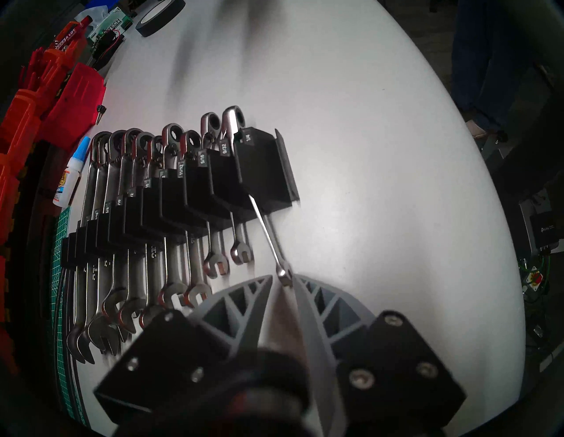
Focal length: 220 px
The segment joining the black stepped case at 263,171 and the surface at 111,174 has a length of 0.171 m.
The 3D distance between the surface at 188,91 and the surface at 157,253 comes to 0.177 m.
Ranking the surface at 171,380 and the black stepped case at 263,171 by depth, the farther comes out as the black stepped case at 263,171.
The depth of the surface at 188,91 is 0.216 m.
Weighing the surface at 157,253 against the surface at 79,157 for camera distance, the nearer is the surface at 157,253.
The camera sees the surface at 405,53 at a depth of 0.143 m.
